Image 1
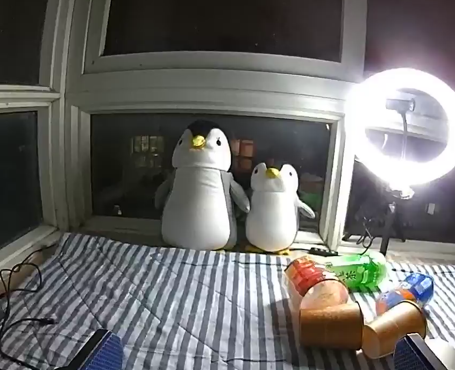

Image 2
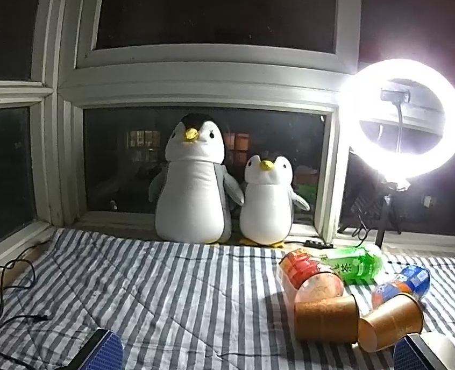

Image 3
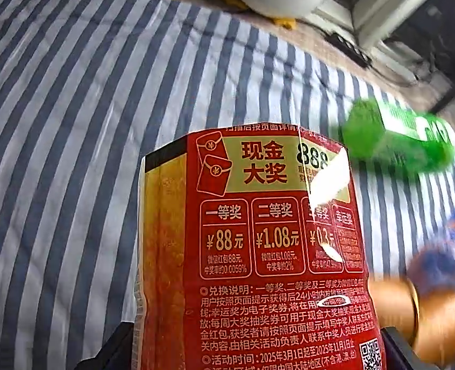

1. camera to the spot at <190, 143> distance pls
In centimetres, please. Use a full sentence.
From the viewpoint of this photo, the spot at <190, 143> is 9.3 centimeters away.
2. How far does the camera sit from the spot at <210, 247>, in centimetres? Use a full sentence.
The camera sees the spot at <210, 247> at a depth of 8.1 centimeters.
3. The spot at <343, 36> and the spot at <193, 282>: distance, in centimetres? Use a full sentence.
The vector from the spot at <343, 36> to the spot at <193, 282> has a length of 46.7 centimeters.
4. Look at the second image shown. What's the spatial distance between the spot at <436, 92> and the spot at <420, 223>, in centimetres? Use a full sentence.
A string stretched from the spot at <436, 92> to the spot at <420, 223> would measure 45.6 centimeters.
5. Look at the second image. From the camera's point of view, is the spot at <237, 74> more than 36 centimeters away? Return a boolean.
True
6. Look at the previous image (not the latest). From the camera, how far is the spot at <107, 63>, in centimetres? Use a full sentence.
Relative to the camera, the spot at <107, 63> sits at a depth of 77.6 centimeters.
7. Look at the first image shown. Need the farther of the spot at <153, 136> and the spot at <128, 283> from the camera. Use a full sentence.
Of the spot at <153, 136> and the spot at <128, 283>, the more distant from the viewpoint is the spot at <153, 136>.
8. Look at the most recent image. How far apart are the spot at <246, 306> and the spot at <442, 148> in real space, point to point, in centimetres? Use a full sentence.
In the real scene, the spot at <246, 306> and the spot at <442, 148> are separated by 31.4 centimeters, point to point.
